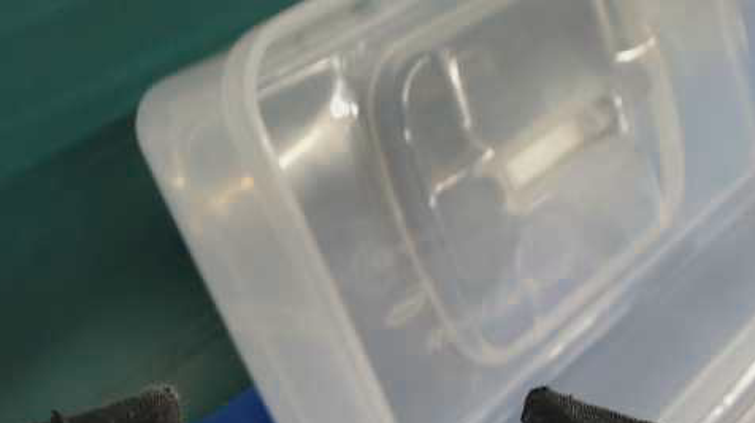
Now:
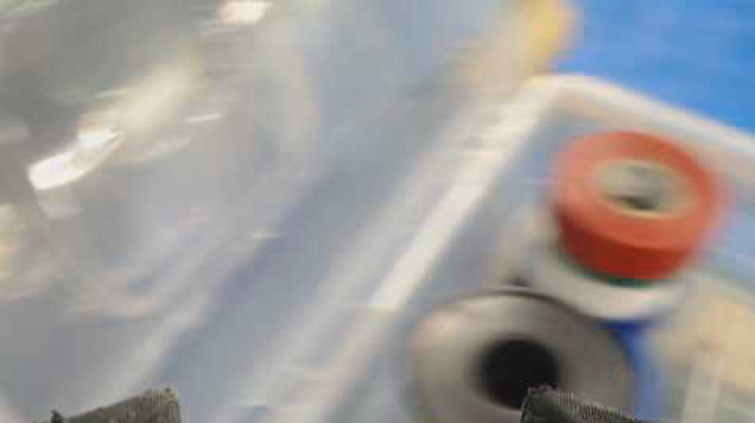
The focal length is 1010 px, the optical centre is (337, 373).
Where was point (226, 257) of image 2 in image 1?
[578, 315]
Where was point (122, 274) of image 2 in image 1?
[479, 314]
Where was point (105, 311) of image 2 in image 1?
[455, 348]
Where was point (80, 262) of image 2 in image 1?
[445, 294]
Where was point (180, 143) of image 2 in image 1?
[561, 191]
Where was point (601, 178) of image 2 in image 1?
out of view
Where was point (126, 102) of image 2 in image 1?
[523, 141]
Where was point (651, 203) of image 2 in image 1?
out of view
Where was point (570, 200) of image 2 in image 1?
out of view
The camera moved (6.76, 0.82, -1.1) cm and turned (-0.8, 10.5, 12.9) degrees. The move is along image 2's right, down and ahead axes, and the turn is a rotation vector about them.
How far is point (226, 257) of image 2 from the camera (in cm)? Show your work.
In image 1: (578, 315)
Lens distortion: small
With the camera's turn undone = (578, 315) rotated by (0.8, -10.5, -12.9) degrees = (370, 272)
Parallax in x = 370 - 226 = 144 px
Pixels from centre = 370 - 337 = 33 px
Depth = (focal length * move right - pixels from centre * move ahead) / parallax = (1010 * 6.76 - 33 * (-1.1)) / 144 = (6827.6 - (-36.3)) / 144 = 6863.9 / 144 = 47.7 cm
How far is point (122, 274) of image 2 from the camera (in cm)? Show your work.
In image 1: (479, 314)
Lens distortion: small
With the camera's turn undone = (479, 314) rotated by (0.8, -10.5, -12.9) degrees = (276, 291)
Parallax in x = 276 - 122 = 154 px
Pixels from centre = 276 - 337 = -61 px
Depth = (focal length * move right - pixels from centre * move ahead) / parallax = (1010 * 6.76 - (-61) * (-1.1)) / 154 = (6827.6 - 67.1) / 154 = 6760.5 / 154 = 43.9 cm
